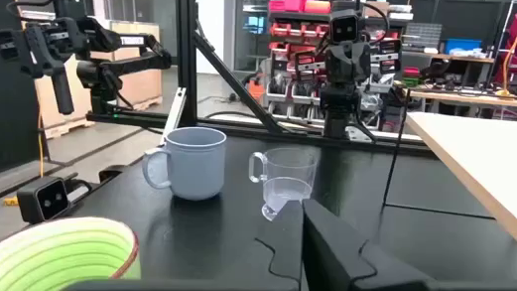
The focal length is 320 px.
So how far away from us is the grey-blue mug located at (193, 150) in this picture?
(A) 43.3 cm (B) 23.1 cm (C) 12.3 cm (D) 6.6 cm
(A)
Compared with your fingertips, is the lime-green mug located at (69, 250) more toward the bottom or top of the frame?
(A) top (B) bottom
(B)
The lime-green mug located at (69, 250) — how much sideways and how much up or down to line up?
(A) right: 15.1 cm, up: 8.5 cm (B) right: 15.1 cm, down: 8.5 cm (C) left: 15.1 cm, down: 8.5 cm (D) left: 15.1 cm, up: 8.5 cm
(C)
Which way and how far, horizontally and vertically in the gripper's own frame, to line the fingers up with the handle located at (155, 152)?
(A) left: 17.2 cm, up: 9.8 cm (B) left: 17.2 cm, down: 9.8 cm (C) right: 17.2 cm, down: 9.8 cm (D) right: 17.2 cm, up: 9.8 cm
(B)
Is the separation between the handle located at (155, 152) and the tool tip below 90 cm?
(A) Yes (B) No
(A)
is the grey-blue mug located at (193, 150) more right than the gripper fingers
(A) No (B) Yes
(A)
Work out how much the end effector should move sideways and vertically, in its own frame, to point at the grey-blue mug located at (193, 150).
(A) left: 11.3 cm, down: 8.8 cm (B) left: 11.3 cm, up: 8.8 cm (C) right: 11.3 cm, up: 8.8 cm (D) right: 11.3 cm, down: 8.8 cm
(A)
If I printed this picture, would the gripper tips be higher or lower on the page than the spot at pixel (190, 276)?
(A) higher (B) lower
(A)
